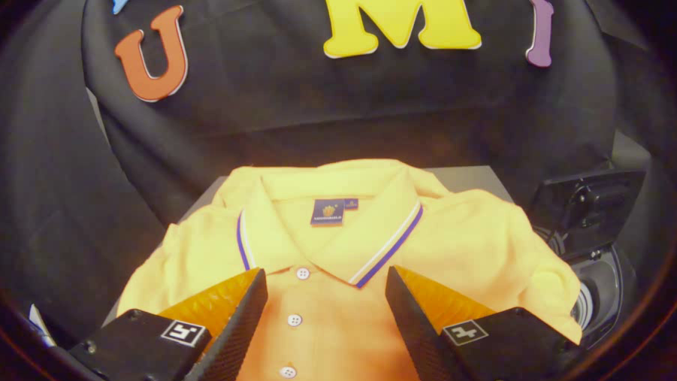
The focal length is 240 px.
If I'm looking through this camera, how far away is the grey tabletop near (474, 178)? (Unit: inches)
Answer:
10
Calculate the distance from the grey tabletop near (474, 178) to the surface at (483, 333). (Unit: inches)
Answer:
9
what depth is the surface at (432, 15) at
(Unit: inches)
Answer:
14
